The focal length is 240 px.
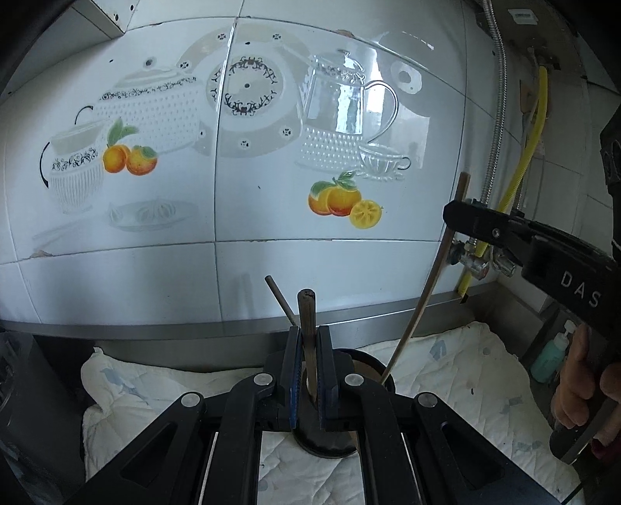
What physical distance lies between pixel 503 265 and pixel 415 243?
0.241 m

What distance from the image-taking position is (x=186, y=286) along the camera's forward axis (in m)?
0.252

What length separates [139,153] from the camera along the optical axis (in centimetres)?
16.7

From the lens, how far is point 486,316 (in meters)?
0.520

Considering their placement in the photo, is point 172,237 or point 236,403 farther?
point 172,237

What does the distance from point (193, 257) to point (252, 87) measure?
188 millimetres

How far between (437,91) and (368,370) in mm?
387

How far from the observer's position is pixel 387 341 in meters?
0.380

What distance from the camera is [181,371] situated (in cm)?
26.5

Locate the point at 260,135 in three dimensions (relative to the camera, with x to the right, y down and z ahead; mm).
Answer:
(-49, -131, 203)

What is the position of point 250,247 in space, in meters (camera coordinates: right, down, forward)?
(-0.067, -0.025, 0.258)

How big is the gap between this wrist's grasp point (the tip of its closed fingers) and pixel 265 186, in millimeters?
163

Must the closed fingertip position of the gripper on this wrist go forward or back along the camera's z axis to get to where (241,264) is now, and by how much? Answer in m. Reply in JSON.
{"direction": "forward", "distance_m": 0.134}

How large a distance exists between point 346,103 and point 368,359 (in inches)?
11.71

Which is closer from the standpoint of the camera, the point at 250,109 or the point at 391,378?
the point at 250,109

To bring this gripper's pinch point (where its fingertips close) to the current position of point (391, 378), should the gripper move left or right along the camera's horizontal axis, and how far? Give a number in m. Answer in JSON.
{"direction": "right", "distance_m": 0.094}

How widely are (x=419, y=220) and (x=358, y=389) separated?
1.007 feet

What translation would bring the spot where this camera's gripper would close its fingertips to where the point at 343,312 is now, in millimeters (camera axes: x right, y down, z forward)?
(48, 27, 213)

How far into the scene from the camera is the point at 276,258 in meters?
0.275

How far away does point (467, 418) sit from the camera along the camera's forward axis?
28.2 centimetres

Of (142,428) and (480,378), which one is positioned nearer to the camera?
(142,428)

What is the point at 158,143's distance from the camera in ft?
0.560

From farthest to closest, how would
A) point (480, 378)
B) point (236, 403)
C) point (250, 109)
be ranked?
point (480, 378) > point (250, 109) > point (236, 403)

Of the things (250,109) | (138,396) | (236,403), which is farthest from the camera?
(138,396)

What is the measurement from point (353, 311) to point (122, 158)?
0.356 metres

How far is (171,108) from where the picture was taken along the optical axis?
15.8cm

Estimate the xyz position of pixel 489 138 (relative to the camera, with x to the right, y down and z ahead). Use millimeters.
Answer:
(318, -234, 287)
